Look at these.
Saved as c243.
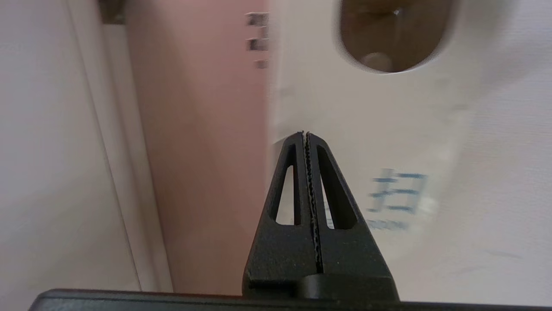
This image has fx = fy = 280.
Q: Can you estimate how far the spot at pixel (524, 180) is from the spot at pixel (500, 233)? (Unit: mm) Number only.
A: 44
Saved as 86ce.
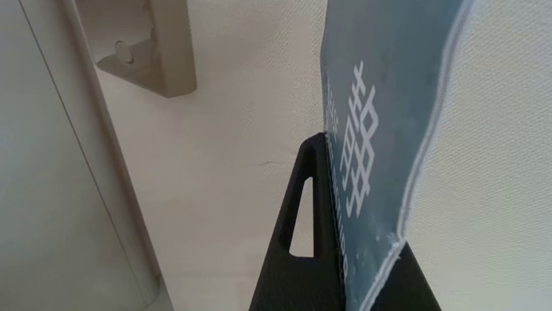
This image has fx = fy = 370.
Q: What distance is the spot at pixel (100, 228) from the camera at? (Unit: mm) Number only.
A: 796
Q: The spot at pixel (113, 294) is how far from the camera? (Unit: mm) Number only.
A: 903
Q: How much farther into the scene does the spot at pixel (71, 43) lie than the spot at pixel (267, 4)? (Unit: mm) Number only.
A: 434
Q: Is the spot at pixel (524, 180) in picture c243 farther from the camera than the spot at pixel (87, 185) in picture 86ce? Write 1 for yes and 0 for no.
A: 0
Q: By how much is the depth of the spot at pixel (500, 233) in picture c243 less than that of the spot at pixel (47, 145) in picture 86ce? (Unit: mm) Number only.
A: 444
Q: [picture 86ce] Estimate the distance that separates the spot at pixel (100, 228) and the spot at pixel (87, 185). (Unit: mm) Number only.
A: 116
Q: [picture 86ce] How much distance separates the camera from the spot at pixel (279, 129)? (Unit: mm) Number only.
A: 209
